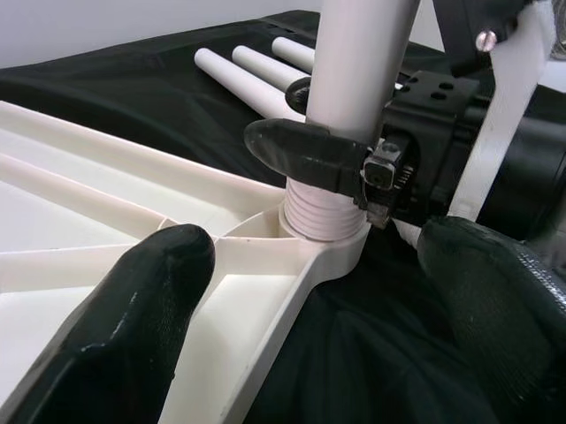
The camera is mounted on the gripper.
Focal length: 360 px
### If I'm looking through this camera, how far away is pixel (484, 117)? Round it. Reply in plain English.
The estimated depth of pixel (484, 117) from the camera is 5 in.

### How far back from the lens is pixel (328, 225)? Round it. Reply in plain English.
The estimated depth of pixel (328, 225) from the camera is 7 in.

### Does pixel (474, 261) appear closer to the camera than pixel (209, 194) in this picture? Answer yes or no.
yes

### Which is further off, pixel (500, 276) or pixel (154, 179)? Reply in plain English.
Comparing how far pixel (500, 276) and pixel (154, 179) are from the camera, the farther is pixel (154, 179).

